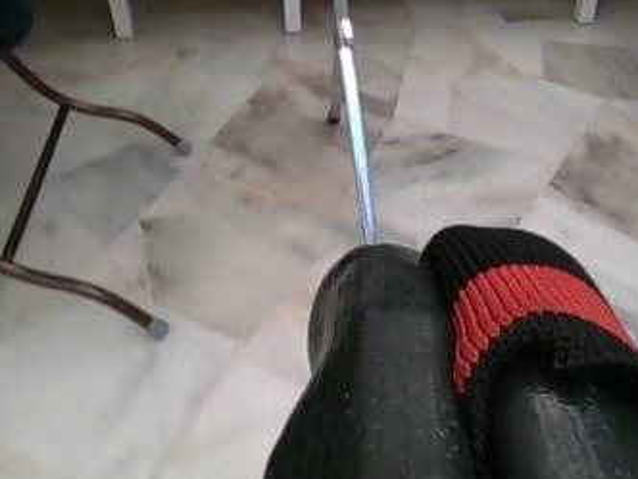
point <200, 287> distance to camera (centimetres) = 119.4
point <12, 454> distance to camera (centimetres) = 98.5
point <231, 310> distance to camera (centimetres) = 115.4
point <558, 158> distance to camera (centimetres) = 141.7
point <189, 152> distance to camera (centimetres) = 145.3
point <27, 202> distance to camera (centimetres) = 114.0
